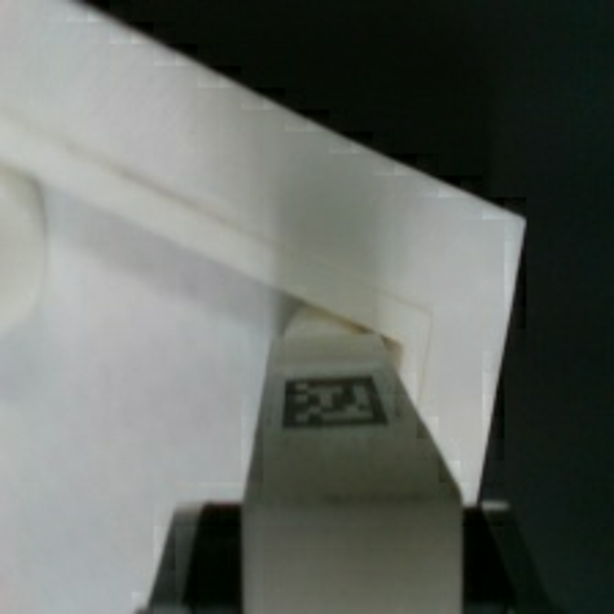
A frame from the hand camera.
Q: how about the spot at pixel (50, 283), is it farther than 7 centimetres from the camera
A: Yes.
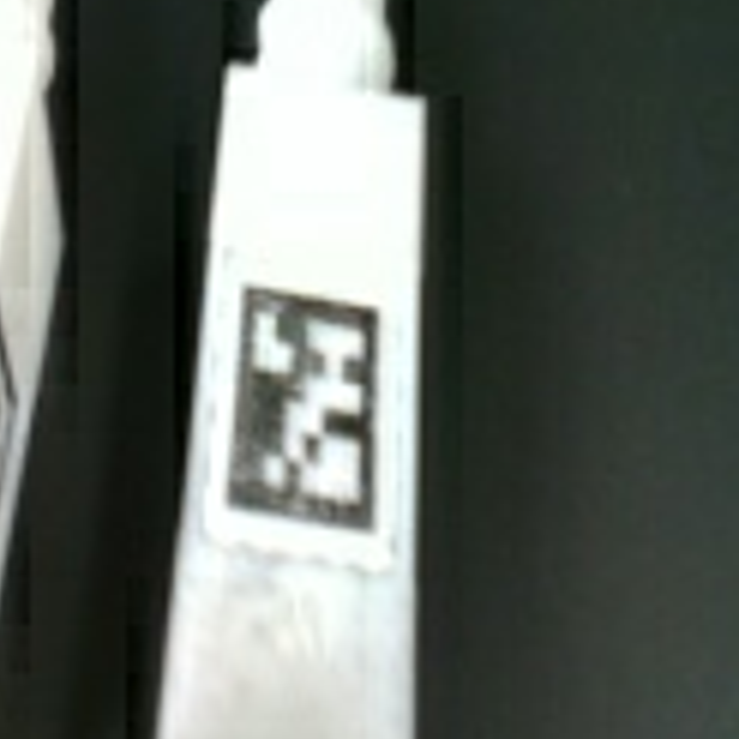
Q: how about the spot at pixel (57, 45), is it farther than 13 centimetres from the camera
A: Yes.
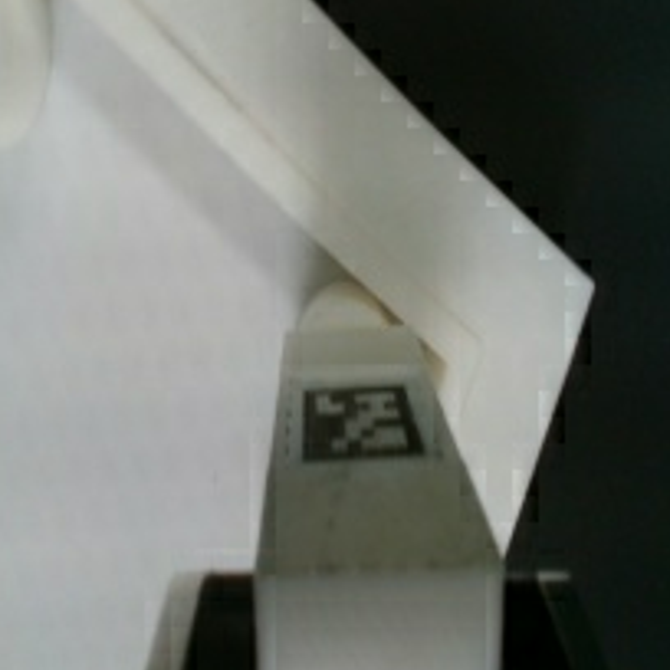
Q: how about the spot at pixel (543, 156), is it farther than 20 centimetres from the camera
A: No.
